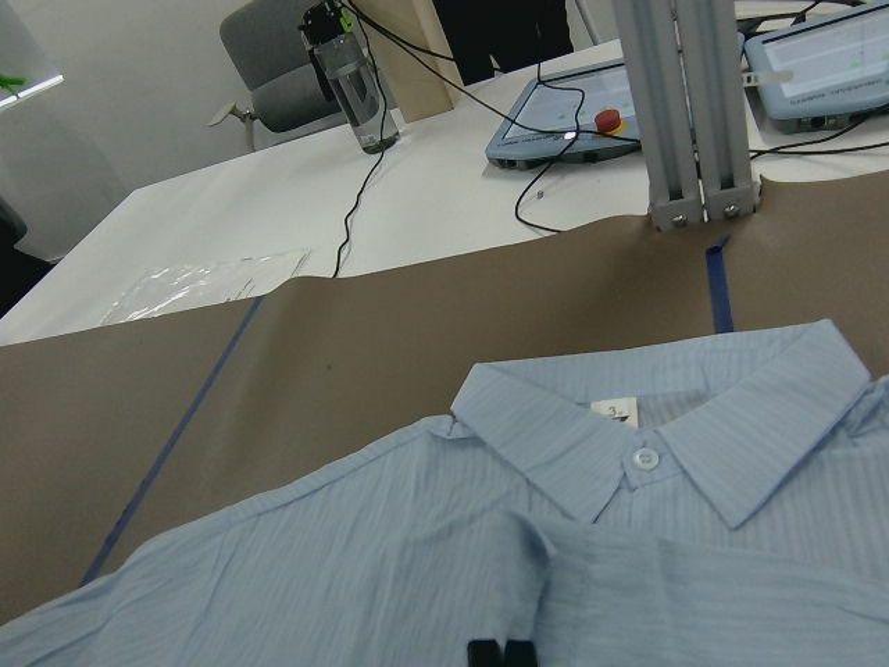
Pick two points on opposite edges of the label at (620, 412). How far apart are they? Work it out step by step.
True size ≈ 2.2 cm
Endpoints: (595, 412), (636, 412)
Apparent size = 636 − 595 = 41 px
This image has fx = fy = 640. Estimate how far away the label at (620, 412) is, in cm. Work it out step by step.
Distance = focal length × true size ÷ apparent size = 640 × 2.2 ÷ 41 = 34.3 cm
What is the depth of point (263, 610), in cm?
34.4
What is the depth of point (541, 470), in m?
0.344
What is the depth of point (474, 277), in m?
0.504
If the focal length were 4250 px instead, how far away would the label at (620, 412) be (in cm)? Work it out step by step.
Distance = focal length × true size ÷ apparent size = 4250 × 2.2 ÷ 41 = 228.0 cm
